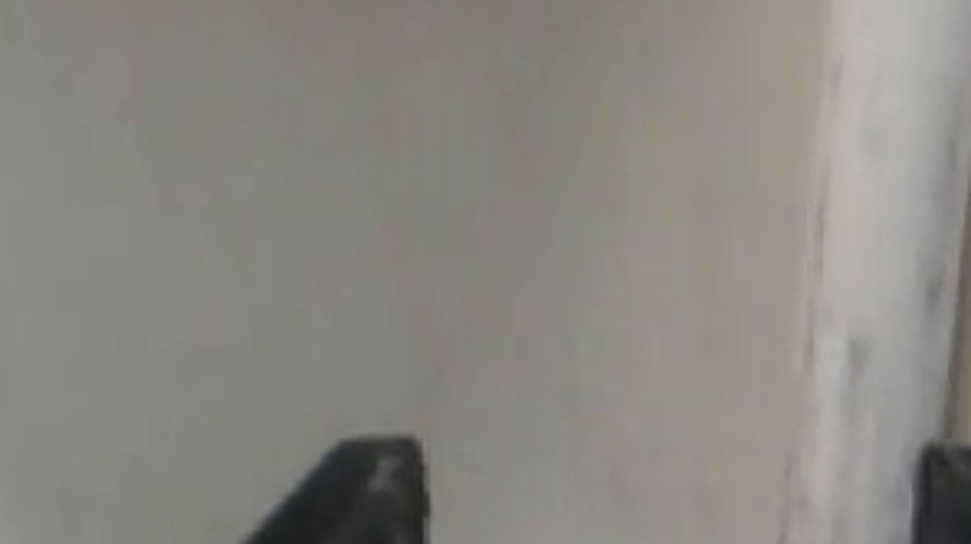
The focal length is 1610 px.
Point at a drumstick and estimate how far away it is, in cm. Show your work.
Location: (920, 73)
Edges: (818, 193), (964, 209)
Apparent span = √((964 - 818)² + (209 - 193)²) = 147 px
Real span ≈ 1.4 cm
Distance = focal length × real span / apparent span = 1610 × 1.4 / 147 = 15.3 cm
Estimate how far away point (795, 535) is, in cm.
16.0
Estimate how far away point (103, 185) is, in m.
0.19
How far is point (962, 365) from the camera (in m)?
0.15
